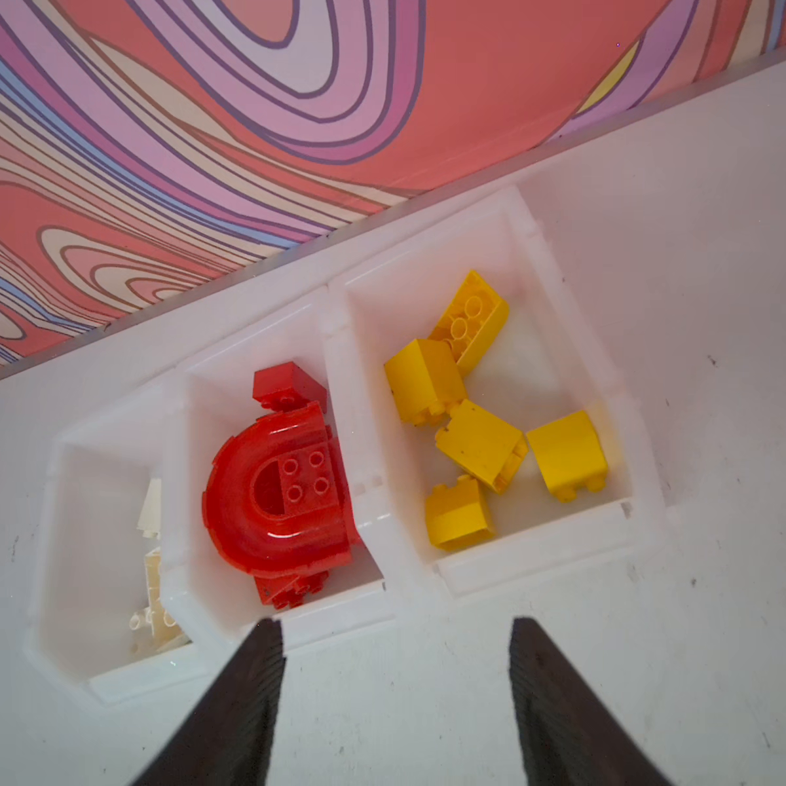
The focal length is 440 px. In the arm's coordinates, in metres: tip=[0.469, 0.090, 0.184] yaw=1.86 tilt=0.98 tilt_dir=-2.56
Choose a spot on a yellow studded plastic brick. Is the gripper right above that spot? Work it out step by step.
Yellow studded plastic brick: at (564, 443)
Going straight down, the gripper lands at: (511, 626)
Error right in the image ≈ 0.044 m
Error up in the image ≈ 0.080 m
Image right, in the arm's axes = (cos(yaw), sin(yaw)) = (cos(1.86), sin(1.86)) = (-0.285, 0.958)
Image up, in the arm's axes = (-sin(yaw), cos(yaw)) = (-0.958, -0.285)
Move = error right * image right + error up * image up = 0.044 * (-0.285, 0.958) + 0.080 * (-0.958, -0.285) = (-0.089, 0.019) m
Goal = tip + move = (0.469, 0.090) + (-0.089, 0.019) = (0.380, 0.109) m
Distance to move = sqrt((-0.089)^2 + 0.019^2) = 0.091 m
Lined up (within 0.02 m)? 0.091 >= 0.02, so no
